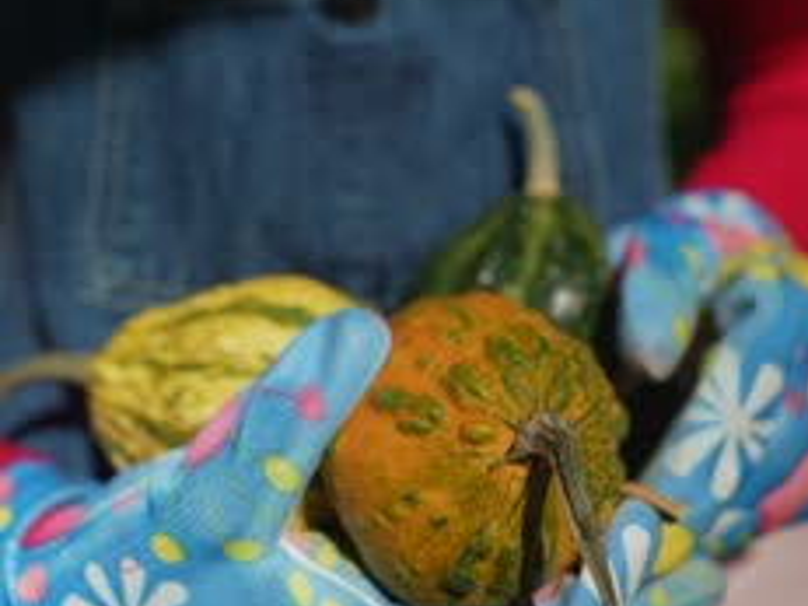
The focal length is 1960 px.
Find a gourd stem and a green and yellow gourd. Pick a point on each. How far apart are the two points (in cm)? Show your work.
Gourd stem: at (564, 464), depth ≈ 59.2 cm
Green and yellow gourd: at (529, 239), depth ≈ 73.1 cm
Offset across the image ≈ 5.9 cm
Depth offset = 73.1 - 59.2 = 13.9 cm
Straight-line distance = √(offset across the image² + depth offset²) = √(5.9² + 13.9²) = 15.1 cm
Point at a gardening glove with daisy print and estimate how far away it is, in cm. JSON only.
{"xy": [753, 369], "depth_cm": 69.8}
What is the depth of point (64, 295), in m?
0.76
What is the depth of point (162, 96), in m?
0.76
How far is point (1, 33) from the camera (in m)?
0.75
